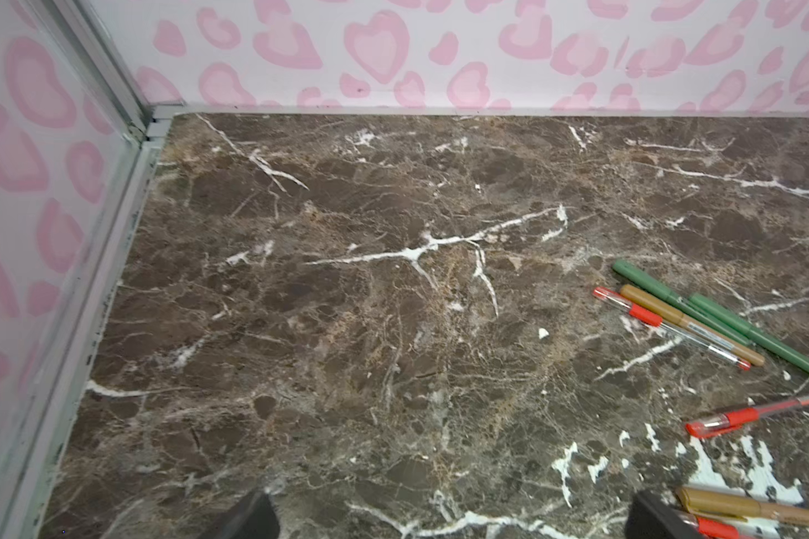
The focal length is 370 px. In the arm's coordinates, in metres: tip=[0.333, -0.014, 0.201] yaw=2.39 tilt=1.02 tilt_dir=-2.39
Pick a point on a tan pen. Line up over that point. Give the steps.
Tan pen: pixel (628, 291)
Going straight down, the gripper lands at: (419, 527)
Gap right in the image ≈ 0.193 m
Gap up in the image ≈ 0.183 m
Image right, in the arm's axes = (cos(yaw), sin(yaw)) = (cos(2.39), sin(2.39)) = (-0.731, 0.683)
Image up, in the arm's axes = (-sin(yaw), cos(yaw)) = (-0.683, -0.731)
Move = gap right × image right + gap up × image up = 0.193 × (-0.731, 0.683) + 0.183 × (-0.683, -0.731) = (-0.266, -0.002) m
New position = tip + move = (0.333, -0.014) + (-0.266, -0.002) = (0.067, -0.016) m
Length of the move = √((-0.266)² + (-0.002)²) = 0.266 m
Lined up before moving (within 0.02 m)? 0.266 ≥ 0.02, so no
